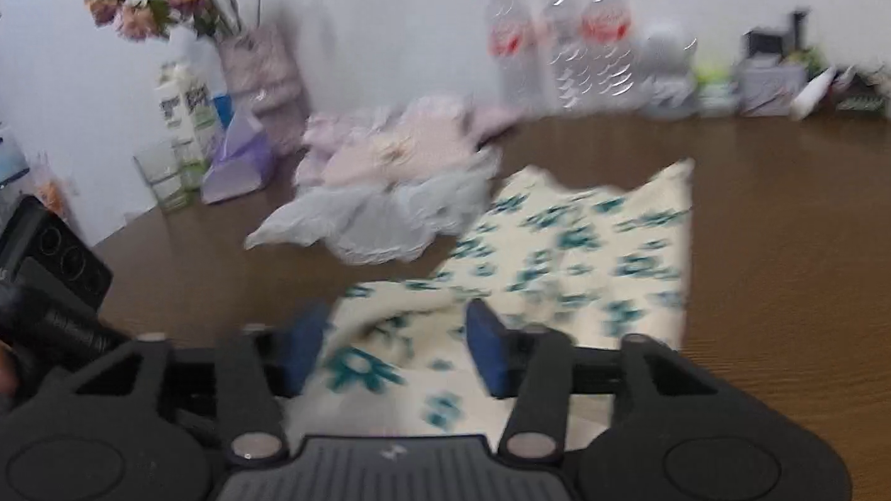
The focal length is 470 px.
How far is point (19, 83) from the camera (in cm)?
148.9
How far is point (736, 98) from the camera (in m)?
0.493
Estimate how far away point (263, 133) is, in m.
0.721
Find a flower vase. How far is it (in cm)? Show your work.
Location: (261, 71)
Edges: (232, 103), (300, 80)
Size in pixels = √((300 − 232)² + (103 − 80)²) = 72 px
Physical size ≈ 12.9 cm
Distance = focal length × physical size ÷ size in pixels = 470 × 12.9 ÷ 72 = 84.2 cm
